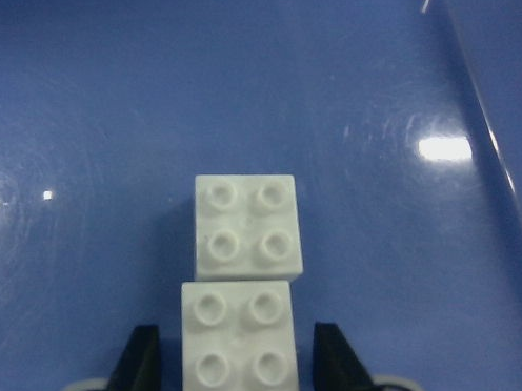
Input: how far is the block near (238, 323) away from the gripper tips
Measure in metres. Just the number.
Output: 0.027
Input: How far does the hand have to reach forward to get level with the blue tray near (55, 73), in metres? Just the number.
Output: 0.042
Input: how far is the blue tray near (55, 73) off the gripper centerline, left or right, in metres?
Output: 0.067 left
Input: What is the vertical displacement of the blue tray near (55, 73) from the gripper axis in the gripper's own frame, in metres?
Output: 0.094 up
